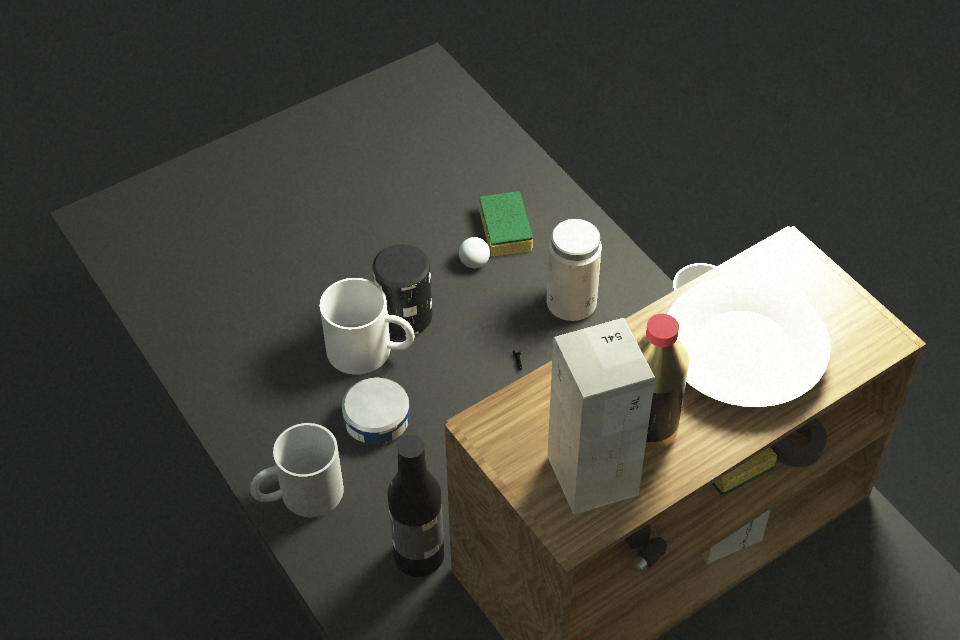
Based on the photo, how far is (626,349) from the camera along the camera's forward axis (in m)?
1.321

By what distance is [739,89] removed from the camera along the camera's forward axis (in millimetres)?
3309

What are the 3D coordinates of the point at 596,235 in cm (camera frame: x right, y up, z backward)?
(14.9, 10.8, -189.2)

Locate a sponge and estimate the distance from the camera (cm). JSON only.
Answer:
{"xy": [505, 224], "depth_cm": 205.1}

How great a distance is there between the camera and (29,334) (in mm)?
2885

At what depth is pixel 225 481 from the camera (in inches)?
71.92

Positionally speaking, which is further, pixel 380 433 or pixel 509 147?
pixel 509 147

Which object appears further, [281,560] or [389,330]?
[389,330]

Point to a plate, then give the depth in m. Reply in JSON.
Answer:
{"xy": [751, 341], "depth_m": 1.568}

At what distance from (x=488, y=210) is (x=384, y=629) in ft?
2.104

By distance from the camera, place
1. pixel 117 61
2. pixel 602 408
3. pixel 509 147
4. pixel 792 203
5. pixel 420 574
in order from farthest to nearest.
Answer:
1. pixel 117 61
2. pixel 792 203
3. pixel 509 147
4. pixel 420 574
5. pixel 602 408

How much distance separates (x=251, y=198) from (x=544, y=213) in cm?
42.3

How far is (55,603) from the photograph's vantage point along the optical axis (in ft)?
8.258

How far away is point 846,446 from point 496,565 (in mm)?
422

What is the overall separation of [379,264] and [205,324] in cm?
26.4

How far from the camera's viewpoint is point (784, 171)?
3.147m

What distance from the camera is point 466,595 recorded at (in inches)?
67.89

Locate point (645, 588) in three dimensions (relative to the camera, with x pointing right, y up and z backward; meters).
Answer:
(0.175, -0.284, -1.558)

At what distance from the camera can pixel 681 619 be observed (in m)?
1.695
